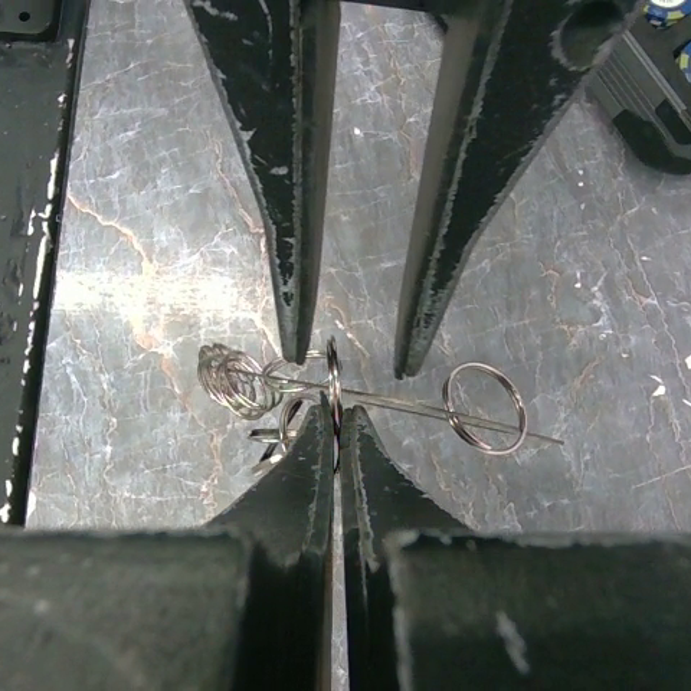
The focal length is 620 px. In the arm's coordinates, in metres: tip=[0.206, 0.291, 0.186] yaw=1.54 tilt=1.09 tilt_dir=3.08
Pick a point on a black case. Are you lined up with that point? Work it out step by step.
Black case: pixel (677, 133)
Where the gripper would land if lowered straight down: (318, 447)
Gap right in the image ~ 0.177 m
Gap up in the image ~ 0.156 m
Image right, in the arm's axes = (cos(yaw), sin(yaw)) = (cos(1.54), sin(1.54)) = (0.031, 1.000)
Image up, in the arm's axes = (-sin(yaw), cos(yaw)) = (-1.000, 0.031)
Move = gap right * image right + gap up * image up = 0.177 * (0.031, 1.000) + 0.156 * (-1.000, 0.031) = (-0.151, 0.182) m
Goal = tip + move = (0.206, 0.291) + (-0.151, 0.182) = (0.055, 0.473) m
Distance to move = sqrt((-0.151)**2 + 0.182**2) = 0.236 m
Lined up (within 0.02 m)? 0.236 >= 0.02, so no
